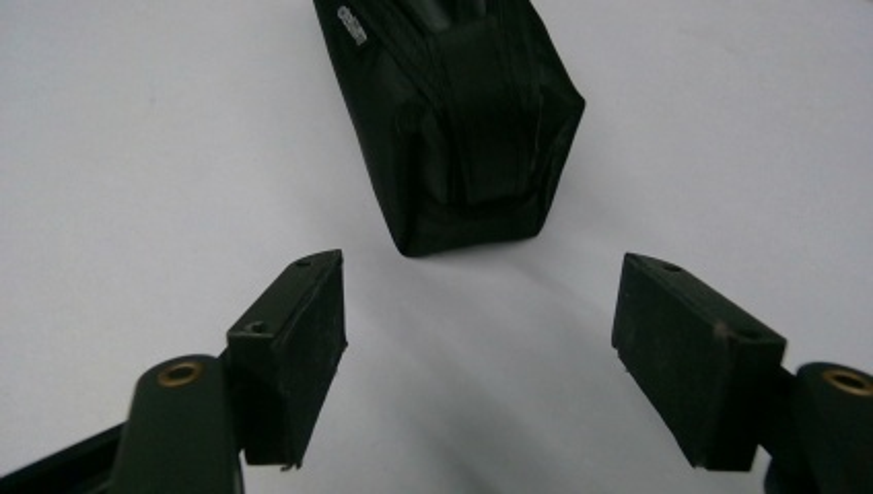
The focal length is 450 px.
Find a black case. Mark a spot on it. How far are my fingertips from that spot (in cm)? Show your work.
Where the fingertips would meet: at (471, 272), depth ≈ 11.2 cm
Black case: at (464, 103), depth ≈ 11.5 cm
Forward = object depth − fingertip depth = 11.5 − 11.2 = 0.3 cm
Right of the fingertips ≈ -0.1 cm
Down from the fingertips ≈ -4.3 cm
Distance = √(forward² + right² + down²) = √(0.3² + (-0.1)² + (-4.3)²) = 4.3 cm
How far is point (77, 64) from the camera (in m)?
0.238
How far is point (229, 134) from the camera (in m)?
0.204
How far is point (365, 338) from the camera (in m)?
0.148
